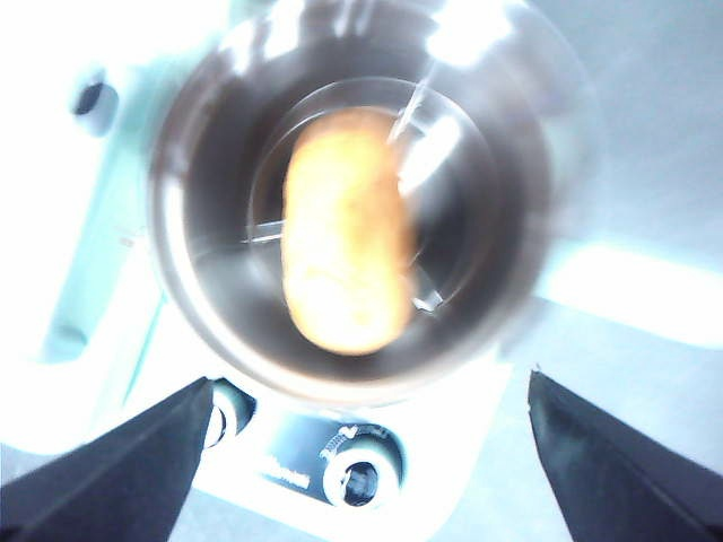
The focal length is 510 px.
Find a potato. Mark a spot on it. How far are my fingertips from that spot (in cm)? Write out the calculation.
Where the fingertips would meet: at (374, 391), depth ≈ 12.3 cm
Potato: at (345, 244), depth ≈ 18.7 cm
Forward = object depth − fingertip depth = 18.7 − 12.3 = 6.4 cm
Right of the fingertips ≈ -1.0 cm
Down from the fingertips ≈ -3.9 cm
Straight-line distance = √(forward² + right² + down²) = √(6.4² + (-1.0)² + (-3.9)²) = 7.6 cm
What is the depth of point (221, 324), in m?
0.20
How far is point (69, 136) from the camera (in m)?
0.20
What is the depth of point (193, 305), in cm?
19.5
